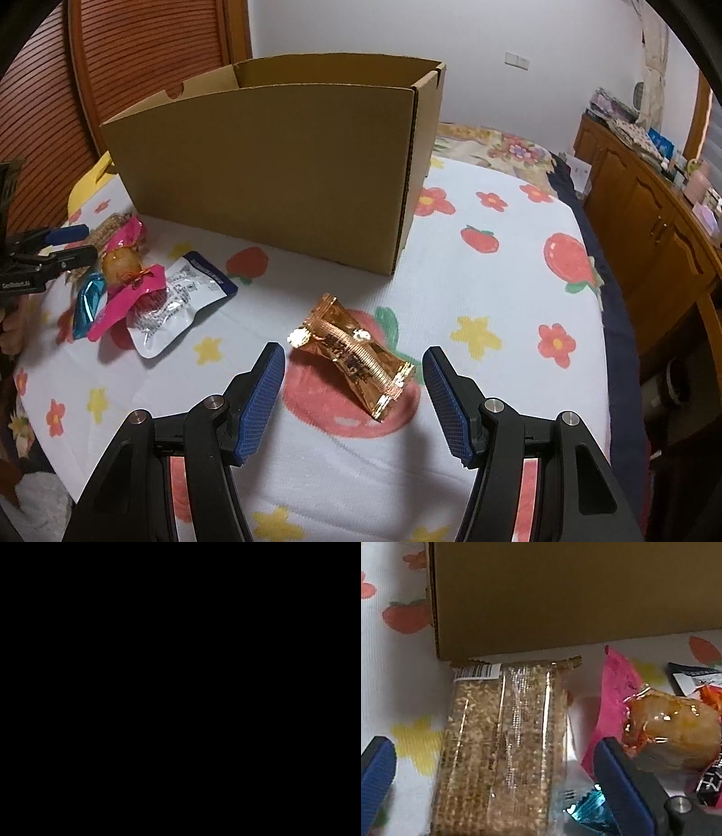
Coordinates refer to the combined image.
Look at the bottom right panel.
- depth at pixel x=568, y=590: 15.4 centimeters
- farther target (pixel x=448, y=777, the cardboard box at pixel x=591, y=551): the cardboard box at pixel x=591, y=551
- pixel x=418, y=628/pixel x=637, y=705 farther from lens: pixel x=418, y=628
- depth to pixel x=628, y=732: 13.6 centimeters
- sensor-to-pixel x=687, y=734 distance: 13.0 centimeters
